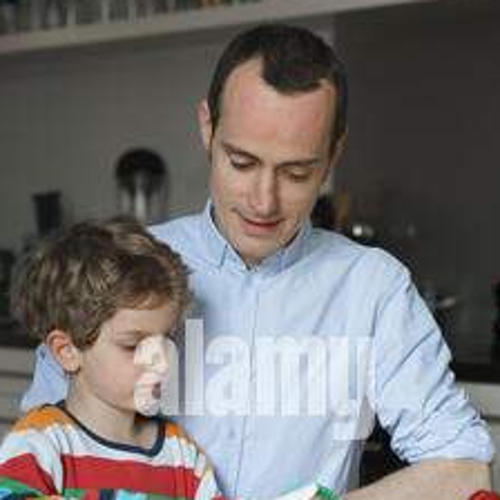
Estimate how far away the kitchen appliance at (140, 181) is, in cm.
438.7
